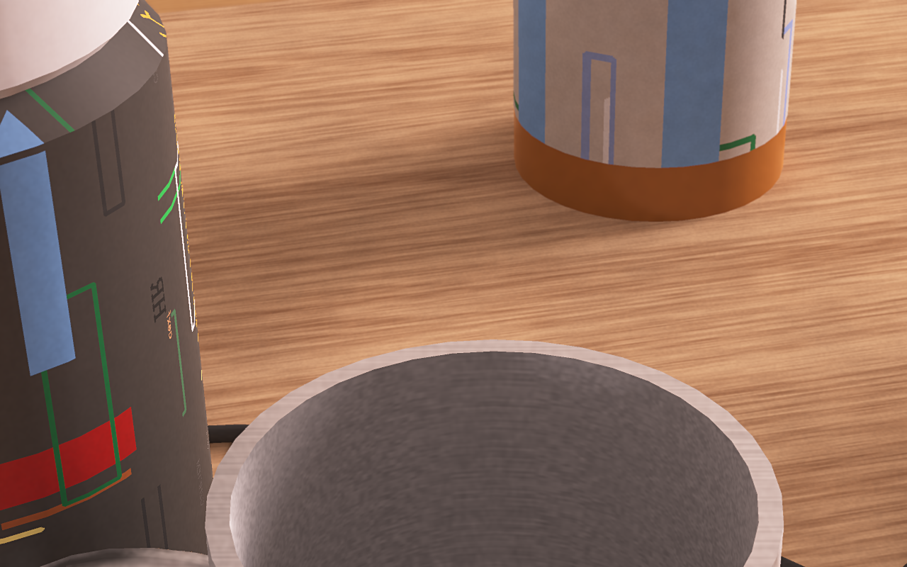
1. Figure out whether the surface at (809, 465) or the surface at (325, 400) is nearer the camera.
The surface at (325, 400).
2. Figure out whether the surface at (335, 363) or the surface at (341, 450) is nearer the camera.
The surface at (341, 450).
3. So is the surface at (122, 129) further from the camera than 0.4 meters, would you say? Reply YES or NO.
NO.
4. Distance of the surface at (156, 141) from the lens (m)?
0.247 meters.
